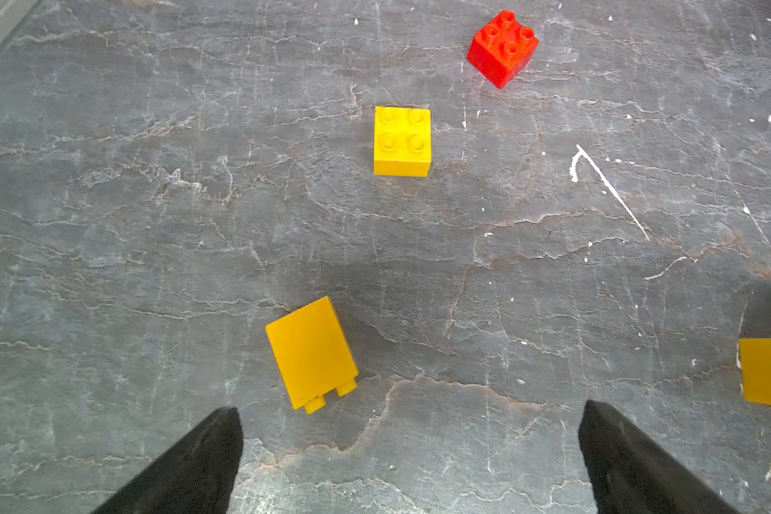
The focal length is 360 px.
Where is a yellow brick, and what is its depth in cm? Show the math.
Location: (400, 126)
Opposite edges: (374, 141), (430, 142)
Span in the image = √((430 - 374)² + (142 - 141)²) = 56 px
Real span ≈ 3.1 cm
Depth = focal length × real span / span in the image = 360 × 3.1 / 56 = 19.9 cm
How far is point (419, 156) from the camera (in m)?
0.196
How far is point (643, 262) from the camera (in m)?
0.214
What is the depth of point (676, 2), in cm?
27.8
